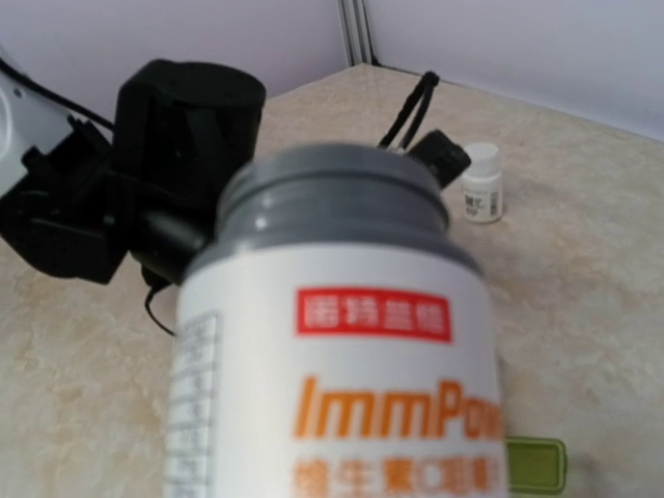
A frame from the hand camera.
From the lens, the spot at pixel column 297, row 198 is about 2.9 in away.
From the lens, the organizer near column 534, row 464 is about 8.7 in away.
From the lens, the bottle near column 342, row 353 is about 2.3 in away.
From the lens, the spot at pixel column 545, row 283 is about 13.7 in away.
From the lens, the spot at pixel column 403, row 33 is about 31.1 in away.
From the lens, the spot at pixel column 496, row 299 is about 13.6 in away.
